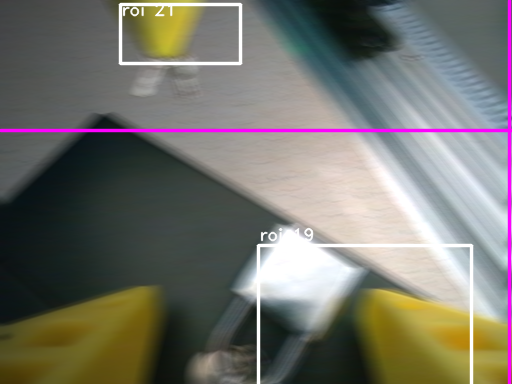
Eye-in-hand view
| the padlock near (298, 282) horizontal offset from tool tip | right by 1.2 cm |
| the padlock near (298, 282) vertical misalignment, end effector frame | up by 0.4 cm |
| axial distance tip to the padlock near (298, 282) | 0.6 cm |
